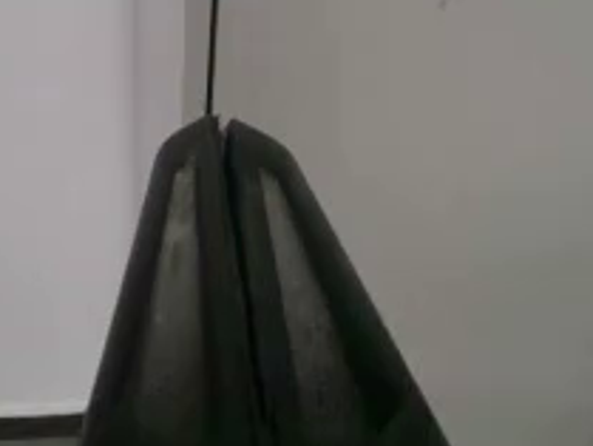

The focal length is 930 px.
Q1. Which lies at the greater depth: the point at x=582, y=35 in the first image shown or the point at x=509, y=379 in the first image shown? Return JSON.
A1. {"answer": "point at x=509, y=379 in the first image shown"}

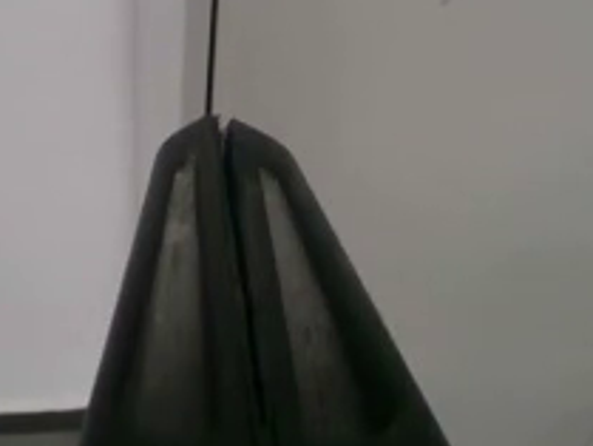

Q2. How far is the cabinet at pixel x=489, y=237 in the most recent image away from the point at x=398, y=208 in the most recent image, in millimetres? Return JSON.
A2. {"answer_mm": 51}

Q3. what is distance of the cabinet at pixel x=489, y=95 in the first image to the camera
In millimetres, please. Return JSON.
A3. {"answer_mm": 362}

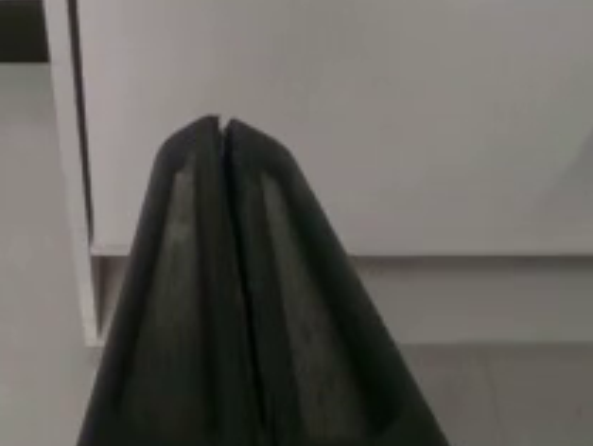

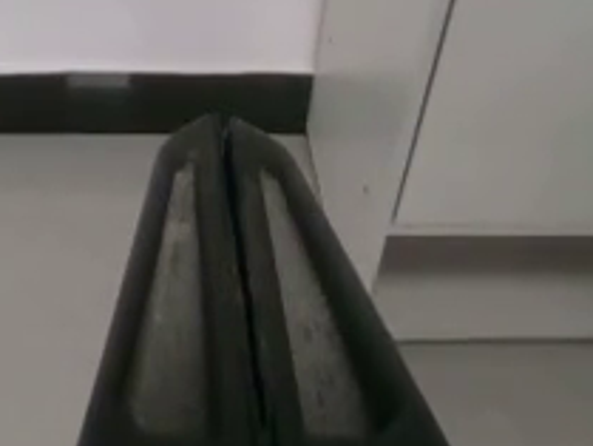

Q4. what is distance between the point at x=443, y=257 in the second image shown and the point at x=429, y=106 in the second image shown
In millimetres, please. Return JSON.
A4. {"answer_mm": 88}

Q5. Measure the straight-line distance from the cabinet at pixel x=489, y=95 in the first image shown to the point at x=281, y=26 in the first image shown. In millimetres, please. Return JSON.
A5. {"answer_mm": 91}

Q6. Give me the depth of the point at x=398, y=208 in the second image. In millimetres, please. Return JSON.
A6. {"answer_mm": 392}

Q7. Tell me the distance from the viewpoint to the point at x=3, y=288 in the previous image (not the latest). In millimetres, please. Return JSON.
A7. {"answer_mm": 611}

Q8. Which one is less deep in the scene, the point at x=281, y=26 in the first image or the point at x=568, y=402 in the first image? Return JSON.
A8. {"answer": "point at x=281, y=26 in the first image"}

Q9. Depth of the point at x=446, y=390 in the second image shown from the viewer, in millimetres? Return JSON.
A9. {"answer_mm": 500}

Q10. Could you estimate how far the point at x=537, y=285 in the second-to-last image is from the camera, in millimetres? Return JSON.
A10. {"answer_mm": 663}

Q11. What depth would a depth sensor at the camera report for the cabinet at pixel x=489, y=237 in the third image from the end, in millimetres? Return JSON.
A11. {"answer_mm": 419}

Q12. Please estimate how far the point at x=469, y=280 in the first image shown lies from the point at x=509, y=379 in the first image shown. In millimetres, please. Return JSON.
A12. {"answer_mm": 92}

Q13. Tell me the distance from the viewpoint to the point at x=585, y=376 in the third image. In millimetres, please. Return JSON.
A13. {"answer_mm": 656}

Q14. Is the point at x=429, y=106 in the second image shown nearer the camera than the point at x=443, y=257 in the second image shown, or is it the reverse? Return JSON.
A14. {"answer": "point at x=429, y=106 in the second image shown"}

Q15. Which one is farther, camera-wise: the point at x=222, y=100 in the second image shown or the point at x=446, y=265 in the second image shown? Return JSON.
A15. {"answer": "point at x=446, y=265 in the second image shown"}

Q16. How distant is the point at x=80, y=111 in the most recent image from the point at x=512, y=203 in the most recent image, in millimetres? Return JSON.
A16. {"answer_mm": 397}

